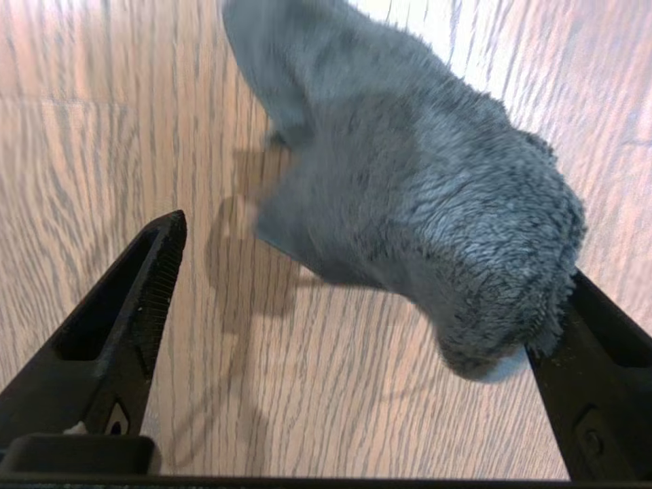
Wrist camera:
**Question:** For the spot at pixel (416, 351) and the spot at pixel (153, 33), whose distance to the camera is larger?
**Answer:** The spot at pixel (416, 351).

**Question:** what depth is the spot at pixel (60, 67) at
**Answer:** 8.1 inches.

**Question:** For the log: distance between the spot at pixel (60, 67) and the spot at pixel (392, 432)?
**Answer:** 11.7 inches.

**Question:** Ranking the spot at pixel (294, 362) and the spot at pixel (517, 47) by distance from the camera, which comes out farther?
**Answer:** The spot at pixel (294, 362).

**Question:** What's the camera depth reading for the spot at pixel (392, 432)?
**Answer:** 12.0 inches.

